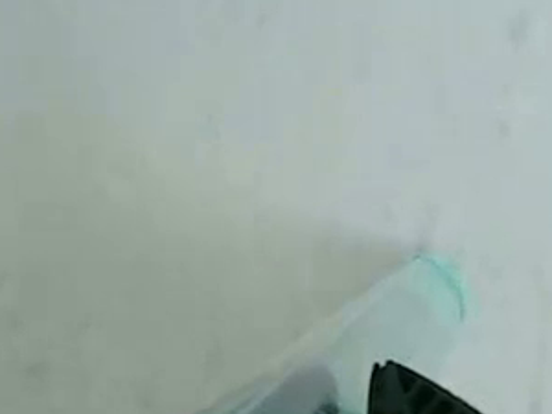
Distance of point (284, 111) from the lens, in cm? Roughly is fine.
27 cm

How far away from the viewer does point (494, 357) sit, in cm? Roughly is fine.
25 cm

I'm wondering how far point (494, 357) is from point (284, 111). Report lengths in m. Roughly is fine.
0.10 m

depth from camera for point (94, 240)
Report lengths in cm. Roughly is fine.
28 cm

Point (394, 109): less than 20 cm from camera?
no

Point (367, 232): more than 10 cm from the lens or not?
yes

